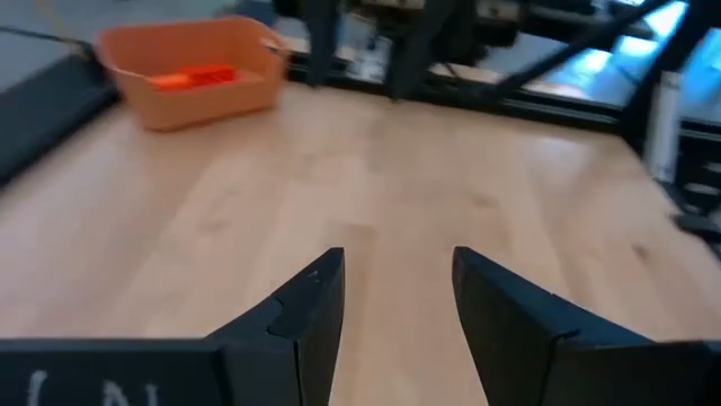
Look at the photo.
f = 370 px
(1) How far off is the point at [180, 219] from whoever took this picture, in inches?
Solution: around 13.3 inches
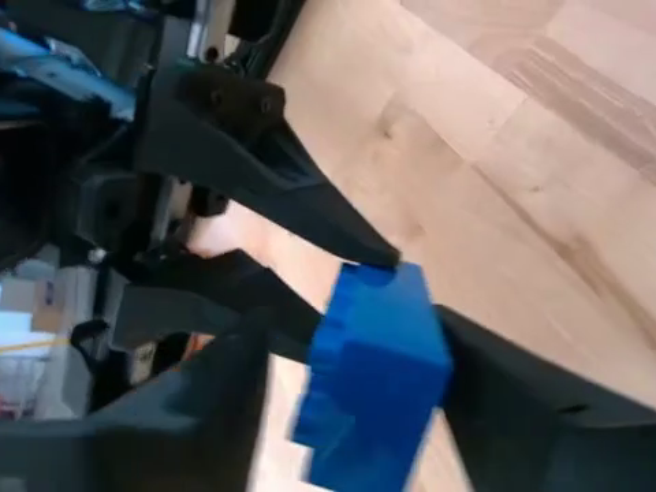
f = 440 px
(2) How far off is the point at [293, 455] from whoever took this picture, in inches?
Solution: around 13.7 inches
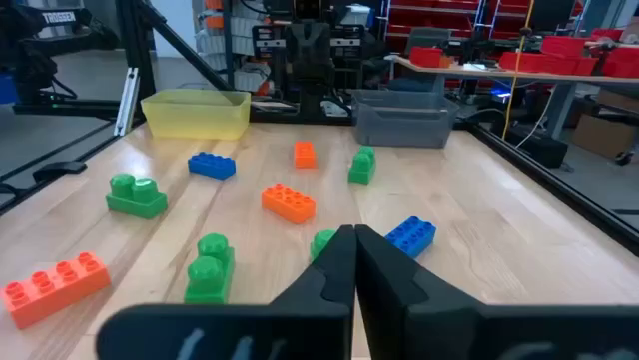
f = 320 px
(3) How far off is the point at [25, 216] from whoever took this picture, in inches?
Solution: around 14.2 inches
